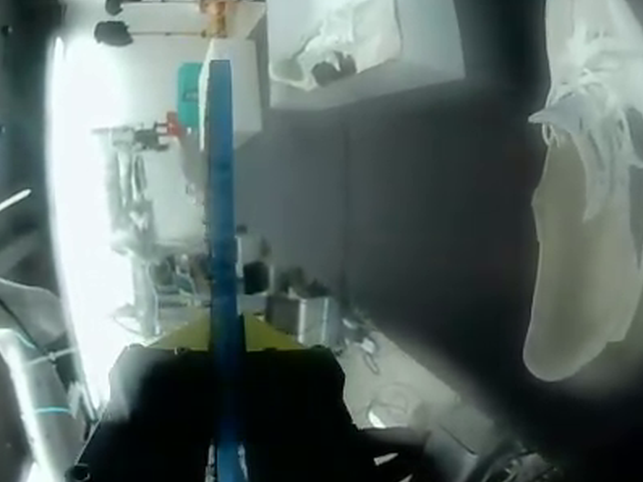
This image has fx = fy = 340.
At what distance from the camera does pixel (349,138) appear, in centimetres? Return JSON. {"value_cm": 56.3}
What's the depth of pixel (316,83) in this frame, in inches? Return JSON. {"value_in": 18.9}
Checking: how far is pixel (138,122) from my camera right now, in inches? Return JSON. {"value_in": 143.5}
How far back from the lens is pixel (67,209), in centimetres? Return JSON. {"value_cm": 356.2}
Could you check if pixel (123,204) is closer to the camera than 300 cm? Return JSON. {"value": true}
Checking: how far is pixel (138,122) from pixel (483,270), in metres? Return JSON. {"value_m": 4.372}
